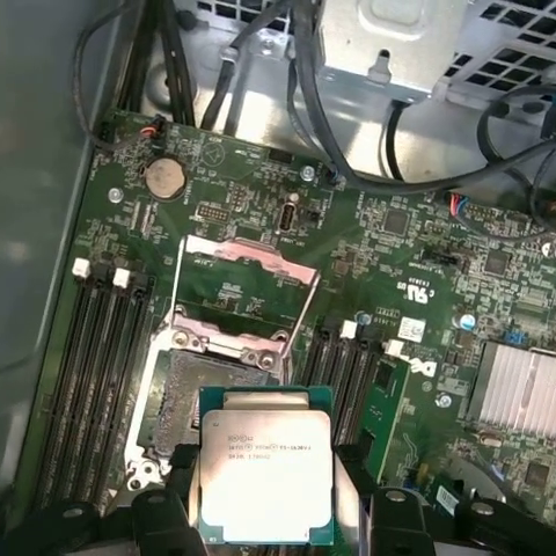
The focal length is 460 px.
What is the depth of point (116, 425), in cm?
23.9
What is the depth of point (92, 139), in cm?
21.4
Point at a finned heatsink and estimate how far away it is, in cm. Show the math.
Pixel: (522, 387)
Endpoints: (511, 431), (531, 351)
Span in the image = sqrt((531 - 511)**2 + (431 - 351)**2) = 82 px
Real span ~ 4.2 cm
Distance from the camera = focal length * real span / span in the image = 460 * 4.2 / 82 = 23.6 cm
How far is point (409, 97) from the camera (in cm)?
16.7
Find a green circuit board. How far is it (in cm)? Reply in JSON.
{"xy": [374, 248], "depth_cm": 24.3}
